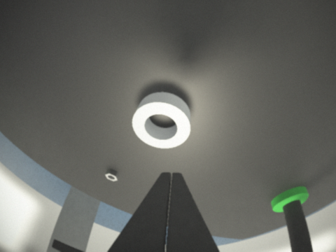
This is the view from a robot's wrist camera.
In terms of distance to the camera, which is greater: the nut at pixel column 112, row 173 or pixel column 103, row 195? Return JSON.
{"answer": "pixel column 103, row 195"}
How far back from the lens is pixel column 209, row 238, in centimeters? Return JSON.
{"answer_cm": 6.6}
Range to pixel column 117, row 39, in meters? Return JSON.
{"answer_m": 0.120}
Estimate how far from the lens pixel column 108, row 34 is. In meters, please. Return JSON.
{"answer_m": 0.117}
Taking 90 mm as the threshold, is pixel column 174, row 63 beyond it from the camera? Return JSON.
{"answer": true}
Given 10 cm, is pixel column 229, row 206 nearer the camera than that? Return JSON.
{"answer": false}
